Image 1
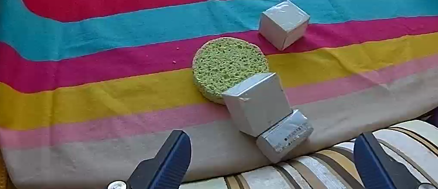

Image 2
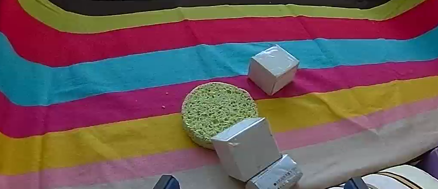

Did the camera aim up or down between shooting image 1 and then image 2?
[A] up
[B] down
A

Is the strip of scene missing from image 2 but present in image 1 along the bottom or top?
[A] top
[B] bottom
B

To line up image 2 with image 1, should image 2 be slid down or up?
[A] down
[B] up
B

